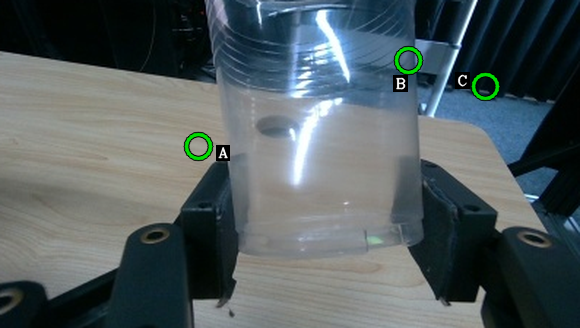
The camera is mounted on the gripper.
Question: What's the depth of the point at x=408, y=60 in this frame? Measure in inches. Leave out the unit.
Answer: 3.1

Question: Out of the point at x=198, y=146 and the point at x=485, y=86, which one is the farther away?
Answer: point at x=485, y=86

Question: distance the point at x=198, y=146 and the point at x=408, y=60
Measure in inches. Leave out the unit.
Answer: 10.6

